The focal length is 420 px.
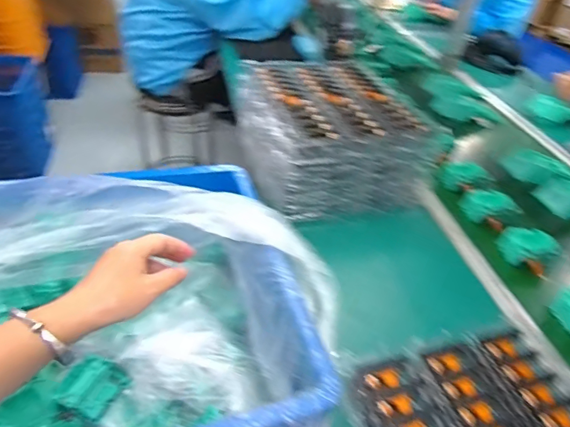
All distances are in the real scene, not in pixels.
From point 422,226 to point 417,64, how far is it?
0.909 metres

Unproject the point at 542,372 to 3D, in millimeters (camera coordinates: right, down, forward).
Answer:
(315, 194, 475)

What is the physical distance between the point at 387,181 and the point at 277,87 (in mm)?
283

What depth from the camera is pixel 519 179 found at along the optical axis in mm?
897

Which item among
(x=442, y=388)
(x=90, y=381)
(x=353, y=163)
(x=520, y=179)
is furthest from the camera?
(x=520, y=179)

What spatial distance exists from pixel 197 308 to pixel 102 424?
206 mm

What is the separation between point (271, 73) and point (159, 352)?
1.938 feet

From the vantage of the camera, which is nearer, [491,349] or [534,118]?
[491,349]

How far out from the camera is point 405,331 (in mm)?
778

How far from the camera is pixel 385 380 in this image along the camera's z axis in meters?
0.456

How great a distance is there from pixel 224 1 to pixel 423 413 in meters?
1.493

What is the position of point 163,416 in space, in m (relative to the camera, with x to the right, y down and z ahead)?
(-0.167, 0.283, 0.564)

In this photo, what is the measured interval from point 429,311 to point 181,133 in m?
1.721

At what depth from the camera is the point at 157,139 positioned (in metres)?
2.206

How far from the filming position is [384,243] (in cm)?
80.1

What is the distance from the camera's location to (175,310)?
0.658 meters

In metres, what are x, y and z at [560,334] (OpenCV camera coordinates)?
(0.410, 0.181, 0.587)

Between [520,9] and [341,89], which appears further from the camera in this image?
[520,9]

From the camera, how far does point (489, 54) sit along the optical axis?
170.0cm

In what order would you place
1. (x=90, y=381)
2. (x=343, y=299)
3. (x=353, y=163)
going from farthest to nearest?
(x=343, y=299) → (x=353, y=163) → (x=90, y=381)

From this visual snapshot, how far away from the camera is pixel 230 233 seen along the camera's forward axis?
603mm

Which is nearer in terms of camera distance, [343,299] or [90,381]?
[90,381]

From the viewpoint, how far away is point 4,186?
640 mm
